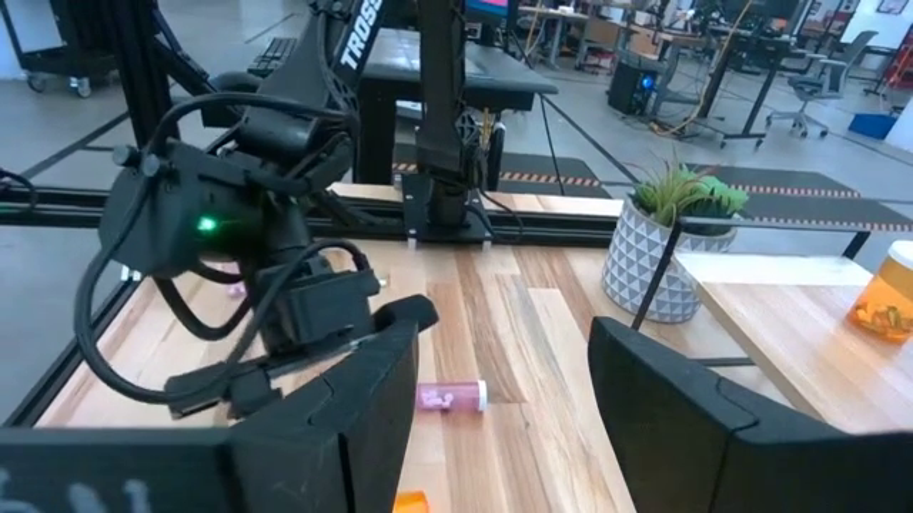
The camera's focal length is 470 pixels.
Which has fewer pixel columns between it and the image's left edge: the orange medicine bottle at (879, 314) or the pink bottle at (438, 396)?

the pink bottle

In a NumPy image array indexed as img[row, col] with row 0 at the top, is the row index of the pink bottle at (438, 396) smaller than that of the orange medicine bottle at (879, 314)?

no

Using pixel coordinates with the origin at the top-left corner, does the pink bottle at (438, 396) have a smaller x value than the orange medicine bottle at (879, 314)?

yes

